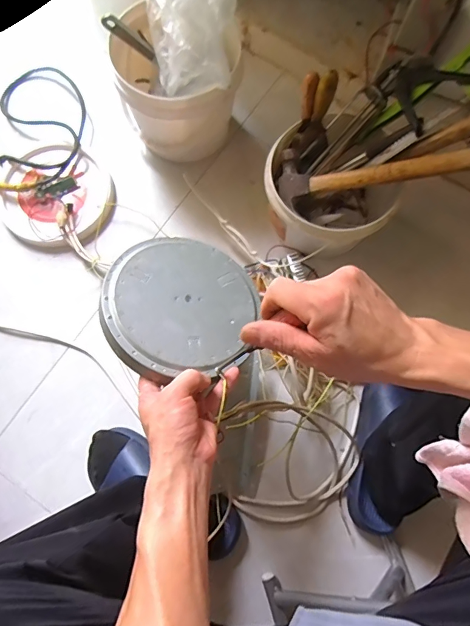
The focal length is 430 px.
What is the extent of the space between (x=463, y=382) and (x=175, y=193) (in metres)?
0.676

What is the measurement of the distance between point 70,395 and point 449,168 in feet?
2.389

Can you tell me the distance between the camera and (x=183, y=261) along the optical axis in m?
0.542

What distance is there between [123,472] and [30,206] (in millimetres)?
529

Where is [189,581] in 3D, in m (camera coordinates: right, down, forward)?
(-0.036, 0.211, 0.350)

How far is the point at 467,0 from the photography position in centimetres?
68.8

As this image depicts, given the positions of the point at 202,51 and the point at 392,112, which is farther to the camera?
the point at 392,112

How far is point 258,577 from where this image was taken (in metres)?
0.709

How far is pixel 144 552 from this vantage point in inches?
14.21

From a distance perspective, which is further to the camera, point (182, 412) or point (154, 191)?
point (154, 191)

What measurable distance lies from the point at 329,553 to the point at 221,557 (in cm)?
17.6

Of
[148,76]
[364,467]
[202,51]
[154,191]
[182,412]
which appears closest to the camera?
[182,412]

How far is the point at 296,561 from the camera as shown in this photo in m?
0.720

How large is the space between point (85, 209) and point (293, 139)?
41.9 centimetres

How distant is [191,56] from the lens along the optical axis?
62.8 cm

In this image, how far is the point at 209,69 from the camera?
64.4 cm

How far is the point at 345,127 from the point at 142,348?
533mm

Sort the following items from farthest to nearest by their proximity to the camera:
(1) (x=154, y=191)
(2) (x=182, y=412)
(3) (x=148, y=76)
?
(1) (x=154, y=191) > (3) (x=148, y=76) > (2) (x=182, y=412)

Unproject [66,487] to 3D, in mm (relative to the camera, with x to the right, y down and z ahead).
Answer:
(-286, 294, 742)

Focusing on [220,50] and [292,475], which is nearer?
[220,50]

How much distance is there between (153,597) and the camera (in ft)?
1.099

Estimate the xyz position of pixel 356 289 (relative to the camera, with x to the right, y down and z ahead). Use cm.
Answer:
(9.3, -1.9, 33.0)

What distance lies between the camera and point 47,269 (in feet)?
2.677
